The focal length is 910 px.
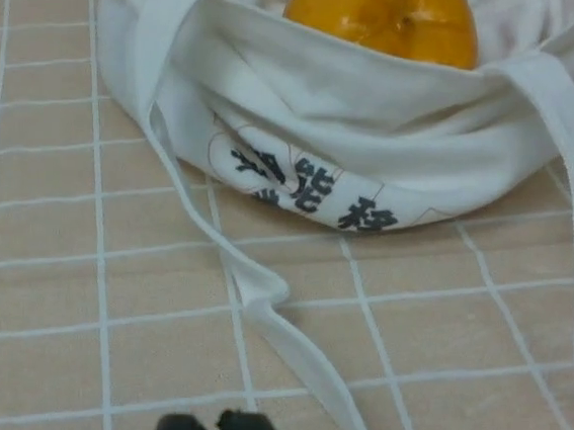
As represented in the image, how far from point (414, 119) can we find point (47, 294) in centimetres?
15.0

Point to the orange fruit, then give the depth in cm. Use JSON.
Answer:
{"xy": [382, 7], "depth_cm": 35.8}

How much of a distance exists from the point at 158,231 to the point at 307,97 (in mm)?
80

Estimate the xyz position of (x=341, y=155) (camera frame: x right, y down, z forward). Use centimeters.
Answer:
(2.0, -2.2, 34.1)

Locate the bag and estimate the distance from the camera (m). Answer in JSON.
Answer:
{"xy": [352, 134], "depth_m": 0.340}

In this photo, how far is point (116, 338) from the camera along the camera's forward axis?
31.9cm

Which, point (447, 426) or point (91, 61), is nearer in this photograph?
point (447, 426)

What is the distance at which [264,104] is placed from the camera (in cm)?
34.7

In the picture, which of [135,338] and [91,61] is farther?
[91,61]

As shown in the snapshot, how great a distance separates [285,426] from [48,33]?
0.286m

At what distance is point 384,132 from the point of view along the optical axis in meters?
0.342

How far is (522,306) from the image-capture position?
0.339 meters

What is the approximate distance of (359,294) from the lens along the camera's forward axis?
33.9 cm

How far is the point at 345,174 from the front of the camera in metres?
0.343

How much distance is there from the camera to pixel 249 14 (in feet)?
1.105

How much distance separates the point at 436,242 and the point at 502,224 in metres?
0.030

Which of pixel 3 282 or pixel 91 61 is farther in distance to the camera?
pixel 91 61

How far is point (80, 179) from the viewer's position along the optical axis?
38.9 centimetres

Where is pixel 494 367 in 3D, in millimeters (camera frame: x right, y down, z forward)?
(69, 52, 315)
